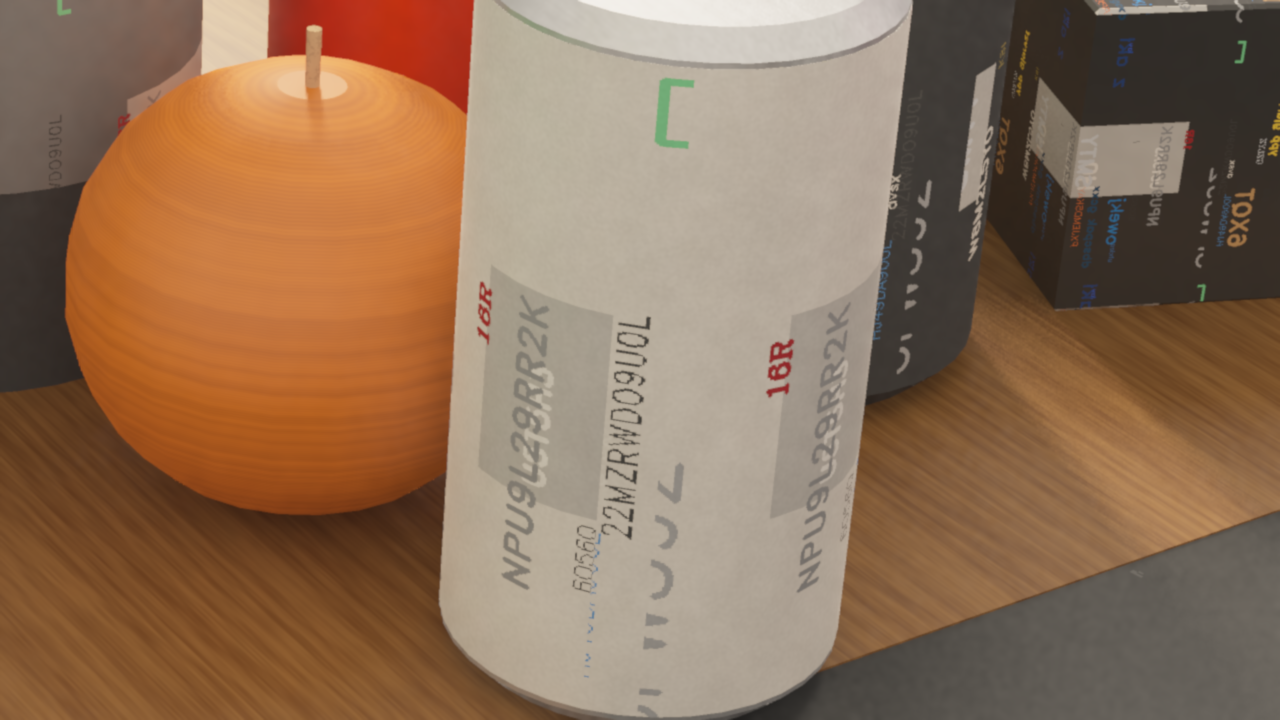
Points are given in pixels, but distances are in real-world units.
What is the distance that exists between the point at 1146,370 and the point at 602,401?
18.3cm

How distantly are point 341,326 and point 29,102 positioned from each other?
85mm

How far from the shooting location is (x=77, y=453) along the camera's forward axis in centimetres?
65.3

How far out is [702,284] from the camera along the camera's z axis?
0.55 metres

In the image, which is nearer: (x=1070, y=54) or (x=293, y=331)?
(x=293, y=331)

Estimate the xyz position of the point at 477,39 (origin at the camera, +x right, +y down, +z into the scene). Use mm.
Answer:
(-24, -48, 556)

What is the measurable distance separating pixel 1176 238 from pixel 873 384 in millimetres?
83

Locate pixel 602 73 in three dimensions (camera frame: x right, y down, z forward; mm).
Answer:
(-5, -41, 535)

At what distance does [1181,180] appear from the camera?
721mm

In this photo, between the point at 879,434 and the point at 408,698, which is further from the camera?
the point at 879,434

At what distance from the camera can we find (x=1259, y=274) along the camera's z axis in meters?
0.74

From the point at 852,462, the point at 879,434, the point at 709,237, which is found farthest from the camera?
the point at 879,434

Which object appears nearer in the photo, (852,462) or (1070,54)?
(852,462)

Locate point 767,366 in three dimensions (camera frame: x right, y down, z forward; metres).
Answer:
(0.019, 0.001, 0.559)

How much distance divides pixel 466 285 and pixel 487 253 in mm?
12

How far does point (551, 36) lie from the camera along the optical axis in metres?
0.54

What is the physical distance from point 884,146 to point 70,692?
15.6 cm

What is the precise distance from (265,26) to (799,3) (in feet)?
0.98

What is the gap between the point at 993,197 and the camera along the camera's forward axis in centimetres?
75.7

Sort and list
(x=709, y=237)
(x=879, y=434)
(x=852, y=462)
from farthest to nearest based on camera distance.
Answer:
(x=879, y=434)
(x=852, y=462)
(x=709, y=237)

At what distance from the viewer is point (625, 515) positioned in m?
0.57

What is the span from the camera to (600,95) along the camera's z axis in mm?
537

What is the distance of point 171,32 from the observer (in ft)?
2.17
